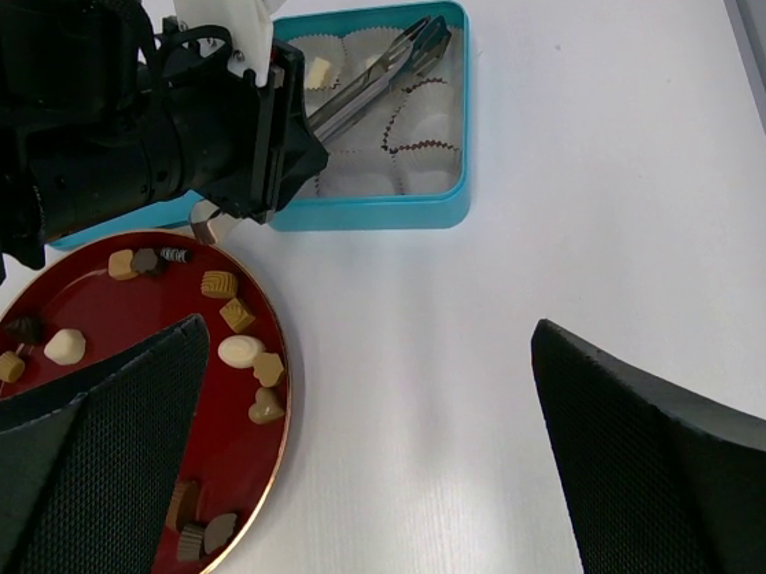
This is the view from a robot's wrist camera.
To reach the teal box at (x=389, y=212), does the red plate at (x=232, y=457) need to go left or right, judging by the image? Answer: Right
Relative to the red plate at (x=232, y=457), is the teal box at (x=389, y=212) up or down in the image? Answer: Up
